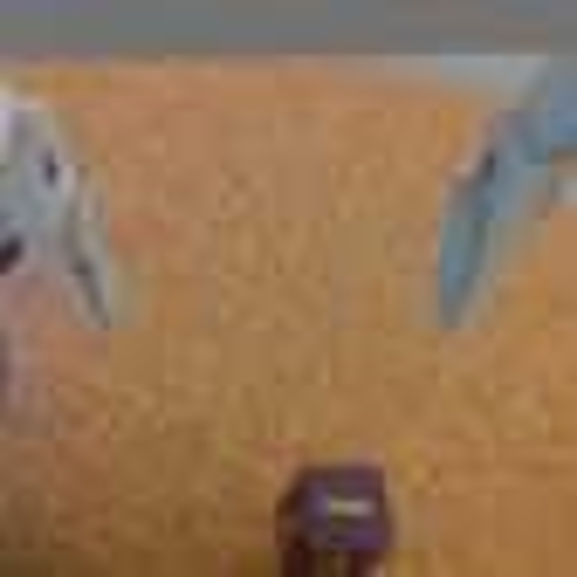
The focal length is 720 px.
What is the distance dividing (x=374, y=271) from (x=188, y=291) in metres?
0.110

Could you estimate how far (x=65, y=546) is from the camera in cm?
27.6

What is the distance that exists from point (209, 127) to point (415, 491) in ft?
0.815

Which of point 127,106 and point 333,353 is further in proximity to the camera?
point 127,106

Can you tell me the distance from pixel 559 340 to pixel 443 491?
0.135m

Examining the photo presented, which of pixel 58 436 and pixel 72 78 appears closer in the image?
pixel 58 436

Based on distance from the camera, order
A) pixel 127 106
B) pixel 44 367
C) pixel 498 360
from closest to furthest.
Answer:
pixel 44 367, pixel 498 360, pixel 127 106

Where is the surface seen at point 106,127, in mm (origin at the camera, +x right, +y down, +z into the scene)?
(-109, -94, 420)

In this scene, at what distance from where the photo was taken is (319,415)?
343 mm

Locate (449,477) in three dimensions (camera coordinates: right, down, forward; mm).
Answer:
(73, 89, 343)

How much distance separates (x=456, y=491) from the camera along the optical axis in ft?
1.113

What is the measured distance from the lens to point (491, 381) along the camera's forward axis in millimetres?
386

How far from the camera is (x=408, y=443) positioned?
34.8 cm

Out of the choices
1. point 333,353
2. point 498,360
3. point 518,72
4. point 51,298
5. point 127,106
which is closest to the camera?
point 51,298

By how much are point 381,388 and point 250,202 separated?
132 millimetres

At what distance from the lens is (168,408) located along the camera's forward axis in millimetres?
322

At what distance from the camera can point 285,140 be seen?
0.459m

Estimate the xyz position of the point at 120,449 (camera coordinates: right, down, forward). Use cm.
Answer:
(-7.3, 6.8, 30.4)

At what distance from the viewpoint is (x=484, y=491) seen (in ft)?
1.127

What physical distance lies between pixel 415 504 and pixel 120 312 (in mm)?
164

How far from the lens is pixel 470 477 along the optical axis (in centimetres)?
34.6

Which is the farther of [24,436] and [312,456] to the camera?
[312,456]

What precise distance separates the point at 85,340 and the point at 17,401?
4.1 cm
